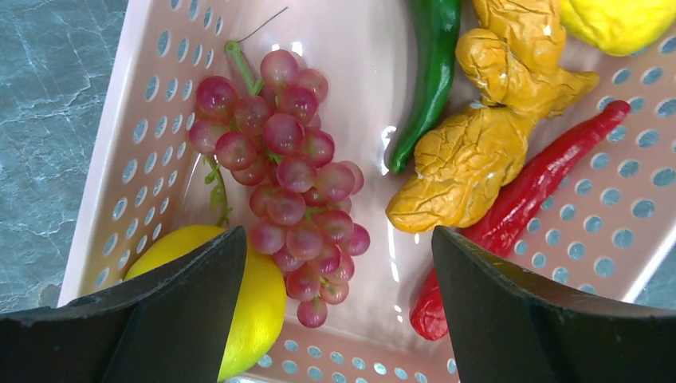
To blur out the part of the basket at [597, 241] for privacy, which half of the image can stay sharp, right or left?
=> Left.
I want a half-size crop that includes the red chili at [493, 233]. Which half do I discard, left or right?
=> Left.
